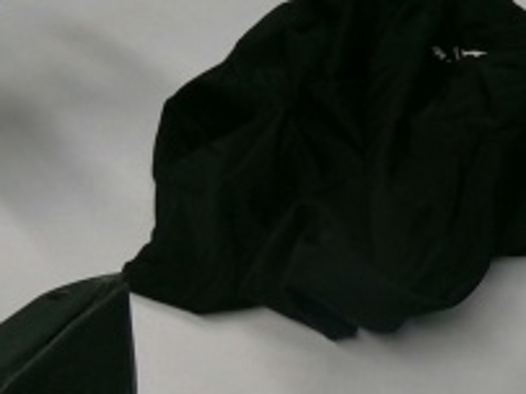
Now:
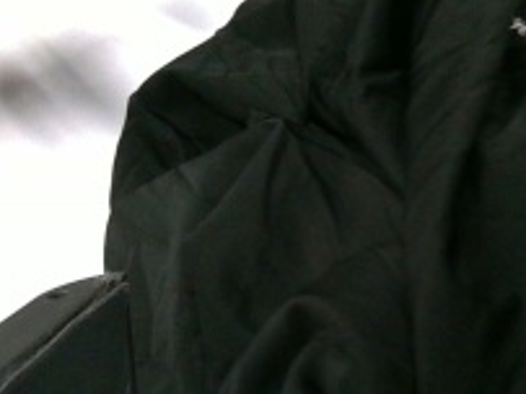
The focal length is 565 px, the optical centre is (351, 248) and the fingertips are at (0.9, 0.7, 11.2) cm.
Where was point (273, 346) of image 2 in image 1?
[286, 231]
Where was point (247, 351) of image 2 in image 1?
[268, 240]
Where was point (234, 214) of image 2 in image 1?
[255, 164]
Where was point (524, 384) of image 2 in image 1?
[434, 252]
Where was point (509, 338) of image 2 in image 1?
[425, 225]
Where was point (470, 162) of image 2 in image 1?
[401, 127]
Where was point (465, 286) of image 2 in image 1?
[399, 194]
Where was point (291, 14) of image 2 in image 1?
[282, 45]
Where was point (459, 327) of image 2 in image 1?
[396, 217]
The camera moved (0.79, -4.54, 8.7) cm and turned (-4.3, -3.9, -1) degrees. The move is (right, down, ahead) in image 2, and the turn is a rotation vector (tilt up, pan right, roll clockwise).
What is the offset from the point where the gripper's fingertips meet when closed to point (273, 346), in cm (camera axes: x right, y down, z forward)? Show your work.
In image 1: (286, 231)
Lens distortion: small
With the camera's turn undone = (286, 231) rotated by (4.3, 3.9, 1) degrees = (325, 188)
Parallax in y = 188 - 346 = -158 px
Pixels from centre = 188 - 248 = -60 px
Depth = (focal length * move down - pixels from centre * move ahead) / parallax = (565 * (-4.54) - (-60) * 8.7) / (-158) = (-2565.1 - (-522)) / (-158) = -2043.1 / (-158) = 12.9 cm
Right of the camera = (x - centre x) * depth / focal length = (273 - 351) * 12.9 / 565 = -1.8 cm
Down from the camera = (y - centre y) * depth / focal length = (346 - 248) * 12.9 / 565 = 2.2 cm
Offset = (right, down, depth) - fingertips = (-1.8, 2.2, 12.9) - (0.9, 0.7, 11.2) = (-2.7, 1.5, 1.7) cm
If I closed now, would that point be between the fingertips? no
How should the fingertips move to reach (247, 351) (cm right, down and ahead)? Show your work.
In image 1: (268, 240)
Lens distortion: small
With the camera's turn undone = (268, 240) rotated by (4.3, 3.9, 1) degrees = (307, 197)
Parallax in y = 197 - 351 = -154 px
Pixels from centre = 197 - 248 = -51 px
Depth = (focal length * move down - pixels from centre * move ahead) / parallax = (565 * (-4.54) - (-51) * 8.7) / (-154) = (-2565.1 - (-443.7)) / (-154) = -2121.4 / (-154) = 13.8 cm
Right of the camera = (x - centre x) * depth / focal length = (247 - 351) * 13.8 / 565 = -2.5 cm
Down from the camera = (y - centre y) * depth / focal length = (351 - 248) * 13.8 / 565 = 2.5 cm
Offset = (right, down, depth) - fingertips = (-2.5, 2.5, 13.8) - (0.9, 0.7, 11.2) = (-3.4, 1.8, 2.6) cm
If I closed now, would that point be between the fingertips? no
